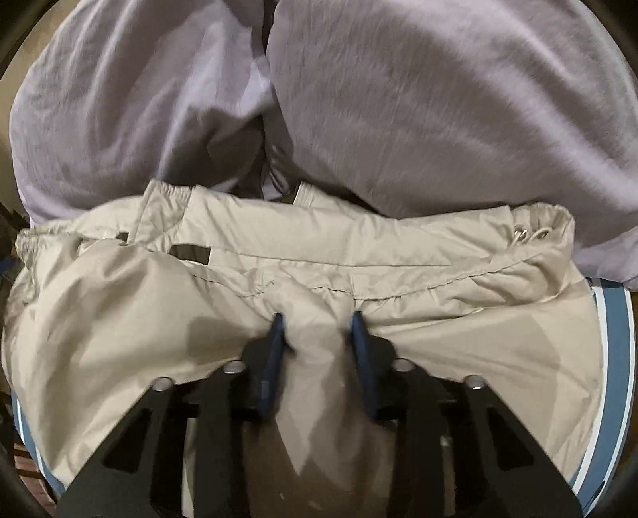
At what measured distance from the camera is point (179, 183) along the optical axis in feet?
0.688

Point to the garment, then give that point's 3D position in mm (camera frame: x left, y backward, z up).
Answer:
[399,255], at (-48, -140, 4)

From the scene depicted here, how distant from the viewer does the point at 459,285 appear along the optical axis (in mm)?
126

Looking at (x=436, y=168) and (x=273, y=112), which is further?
(x=273, y=112)

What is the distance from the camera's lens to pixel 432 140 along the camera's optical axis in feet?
0.341

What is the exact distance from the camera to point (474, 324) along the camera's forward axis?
11.8cm

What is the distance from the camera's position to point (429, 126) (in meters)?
0.099

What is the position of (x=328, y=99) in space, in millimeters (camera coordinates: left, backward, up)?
(-6, -116, 90)

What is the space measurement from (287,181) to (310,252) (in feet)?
0.314

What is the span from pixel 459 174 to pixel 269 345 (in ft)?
0.417

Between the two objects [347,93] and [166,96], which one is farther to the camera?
[166,96]

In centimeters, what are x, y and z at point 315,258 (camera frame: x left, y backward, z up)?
(0.1, -14.3, 0.2)

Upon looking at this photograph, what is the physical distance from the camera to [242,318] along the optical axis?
0.124 metres

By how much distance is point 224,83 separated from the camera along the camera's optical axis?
0.132 metres

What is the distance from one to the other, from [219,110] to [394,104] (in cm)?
11.9

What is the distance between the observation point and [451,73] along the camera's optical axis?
0.232 ft

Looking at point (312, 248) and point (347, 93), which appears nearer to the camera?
point (347, 93)

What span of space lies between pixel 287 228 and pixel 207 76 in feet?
0.432
